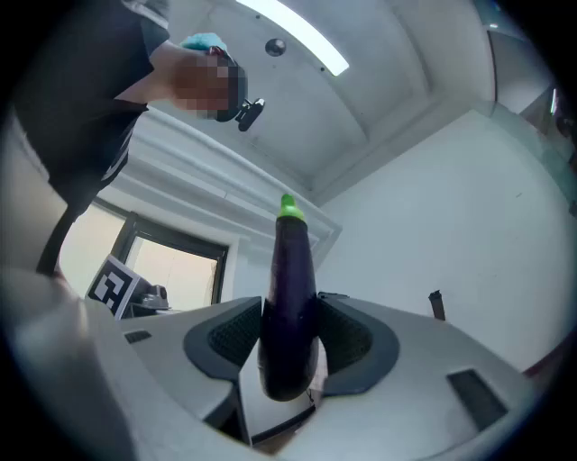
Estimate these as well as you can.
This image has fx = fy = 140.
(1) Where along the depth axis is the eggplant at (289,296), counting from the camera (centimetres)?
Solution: 10 cm, roughly.
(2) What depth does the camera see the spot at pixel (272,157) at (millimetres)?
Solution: It's 2064 mm away.
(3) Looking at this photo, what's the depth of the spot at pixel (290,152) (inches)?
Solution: Somewhere near 80 in.
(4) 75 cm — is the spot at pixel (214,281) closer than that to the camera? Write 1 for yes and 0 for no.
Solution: 0
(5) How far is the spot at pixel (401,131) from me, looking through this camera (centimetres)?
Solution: The spot at pixel (401,131) sits about 138 cm away.
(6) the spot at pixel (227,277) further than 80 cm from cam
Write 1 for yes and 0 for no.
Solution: 1
